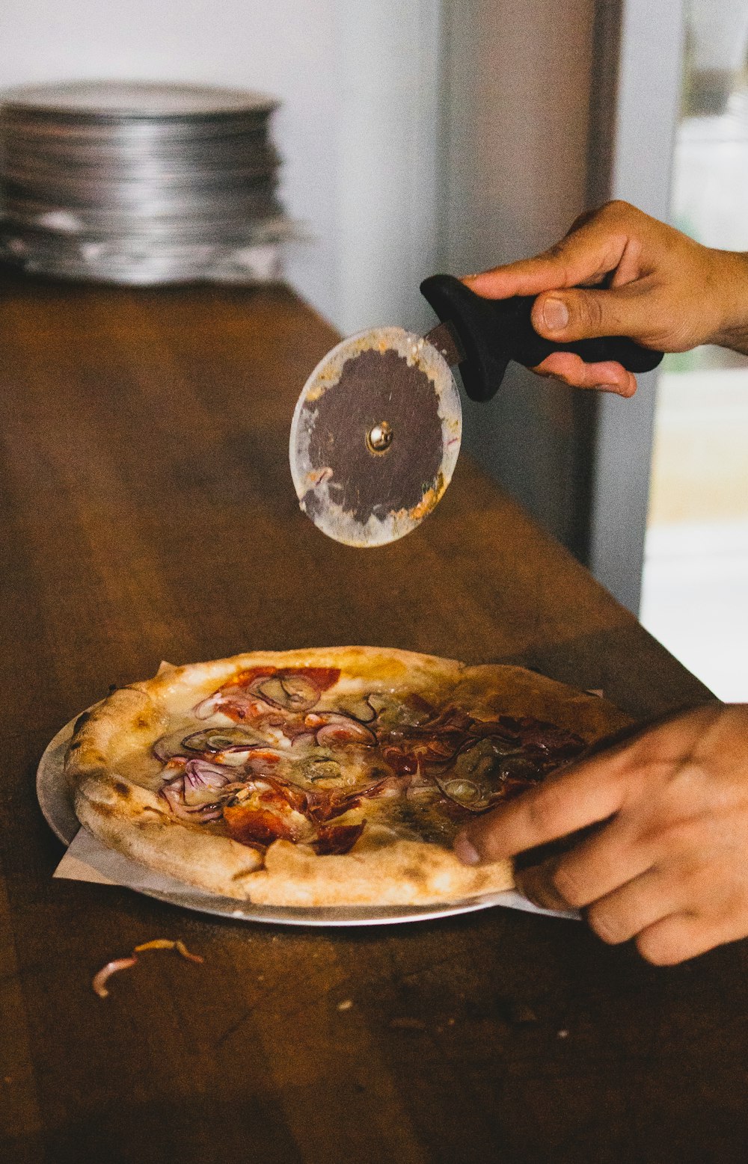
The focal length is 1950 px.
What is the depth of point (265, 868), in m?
0.843
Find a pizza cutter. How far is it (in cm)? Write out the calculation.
Pixel: (411, 407)
Edge pixels: (300, 495), (530, 309)
Size in pixels = √((530 − 300)² + (495 − 309)²) = 296 px
Actual size ≈ 14.5 cm
Depth = focal length × actual size / size in pixels = 1950 × 14.5 / 296 = 95.5 cm
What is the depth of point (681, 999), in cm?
80.5
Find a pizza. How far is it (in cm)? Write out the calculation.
Pixel: (322, 768)
Edge pixels: (70, 787), (624, 722)
Size in pixels = √((624 − 70)² + (787 − 722)²) = 558 px
Actual size ≈ 27.0 cm
Depth = focal length × actual size / size in pixels = 1950 × 27.0 / 558 = 94.4 cm
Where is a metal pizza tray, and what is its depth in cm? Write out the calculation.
Pixel: (229, 904)
Edge pixels: (40, 807), (532, 908)
Size in pixels = √((532 − 40)² + (908 − 807)²) = 502 px
Actual size ≈ 21.6 cm
Depth = focal length × actual size / size in pixels = 1950 × 21.6 / 502 = 83.9 cm
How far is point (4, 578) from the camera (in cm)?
121.1
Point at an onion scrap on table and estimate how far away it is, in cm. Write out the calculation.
Pixel: (133, 959)
Edge pixels: (91, 982), (183, 943)
Size in pixels = √((183 − 91)² + (982 − 943)²) = 100 px
Actual size ≈ 4.2 cm
Depth = focal length × actual size / size in pixels = 1950 × 4.2 / 100 = 81.9 cm
